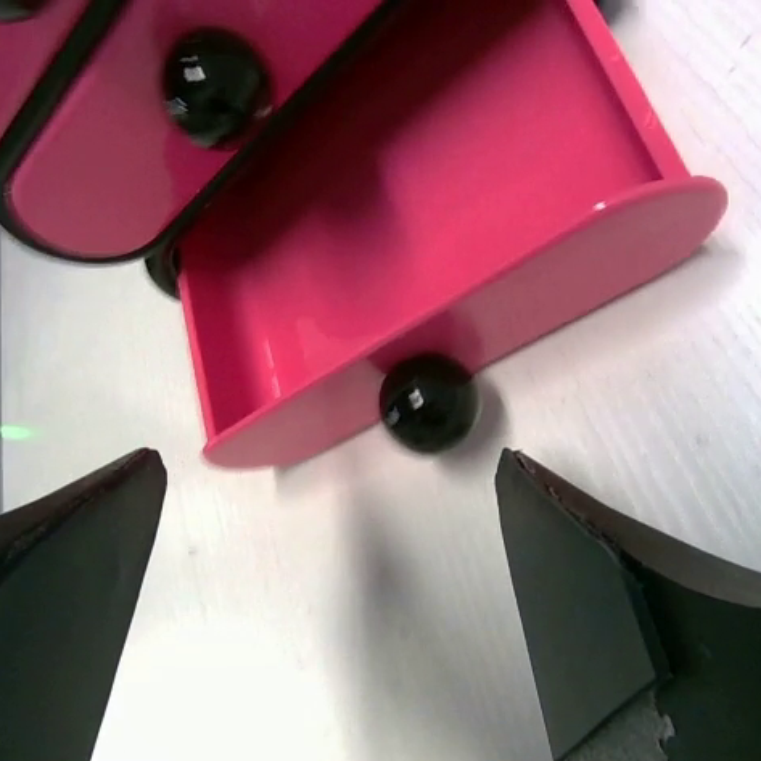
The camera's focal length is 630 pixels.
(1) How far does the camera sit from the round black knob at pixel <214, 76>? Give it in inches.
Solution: ~6.4in
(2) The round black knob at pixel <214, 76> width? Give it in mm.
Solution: ~28mm
